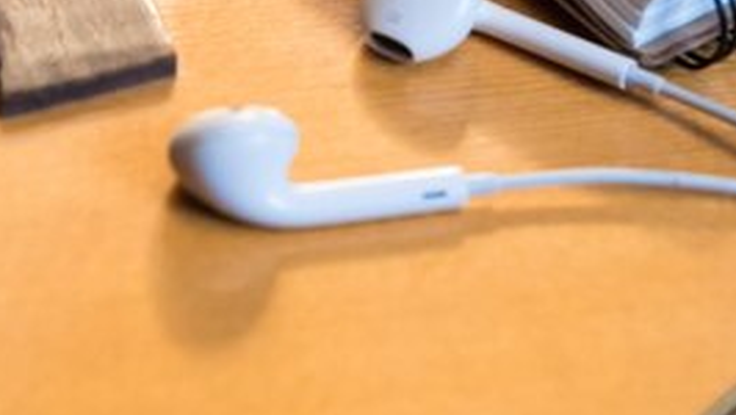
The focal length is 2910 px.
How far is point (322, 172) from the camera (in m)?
0.55
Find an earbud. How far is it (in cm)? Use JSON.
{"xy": [267, 186], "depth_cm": 52.6}
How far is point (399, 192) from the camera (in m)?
0.54
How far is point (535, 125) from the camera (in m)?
0.56
